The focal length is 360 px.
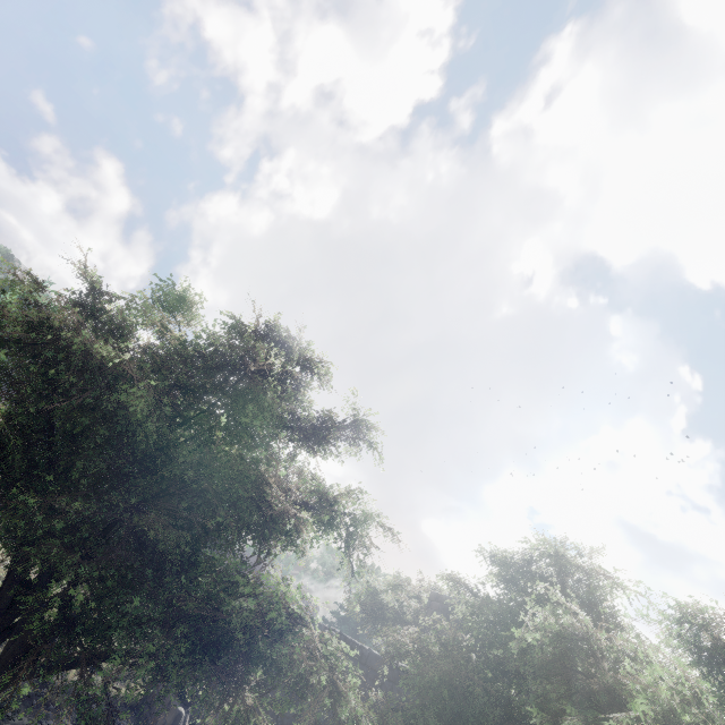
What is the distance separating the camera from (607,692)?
3082mm

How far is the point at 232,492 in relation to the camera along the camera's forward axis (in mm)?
4703

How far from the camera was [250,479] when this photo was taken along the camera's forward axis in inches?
188

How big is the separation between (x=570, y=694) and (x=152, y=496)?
5.04m

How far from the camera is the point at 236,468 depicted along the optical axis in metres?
4.53

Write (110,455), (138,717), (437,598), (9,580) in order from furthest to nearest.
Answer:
(437,598)
(138,717)
(9,580)
(110,455)

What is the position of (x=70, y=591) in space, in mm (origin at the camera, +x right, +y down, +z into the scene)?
(-2824, 2221, 3510)

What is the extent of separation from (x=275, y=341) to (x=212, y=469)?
3.22m

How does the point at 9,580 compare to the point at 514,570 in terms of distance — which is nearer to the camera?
the point at 9,580

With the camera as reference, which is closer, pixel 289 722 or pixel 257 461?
pixel 257 461

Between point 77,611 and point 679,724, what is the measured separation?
16.8 feet

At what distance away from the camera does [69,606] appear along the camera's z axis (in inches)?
156

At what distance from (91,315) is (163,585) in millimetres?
4633

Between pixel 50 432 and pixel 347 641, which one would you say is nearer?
pixel 50 432

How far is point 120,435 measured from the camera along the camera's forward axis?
5.06m

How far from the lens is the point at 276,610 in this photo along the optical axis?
4.04 metres

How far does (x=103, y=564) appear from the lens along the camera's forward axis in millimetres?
3885

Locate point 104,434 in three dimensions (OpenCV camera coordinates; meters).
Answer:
(-3.54, 0.99, 4.98)

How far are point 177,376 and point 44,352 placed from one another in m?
3.13

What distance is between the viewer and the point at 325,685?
371 centimetres

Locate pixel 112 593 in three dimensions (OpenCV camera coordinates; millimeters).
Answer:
(-2826, 2608, 4102)

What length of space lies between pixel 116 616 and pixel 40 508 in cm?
165

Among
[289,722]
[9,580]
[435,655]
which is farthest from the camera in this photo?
[289,722]
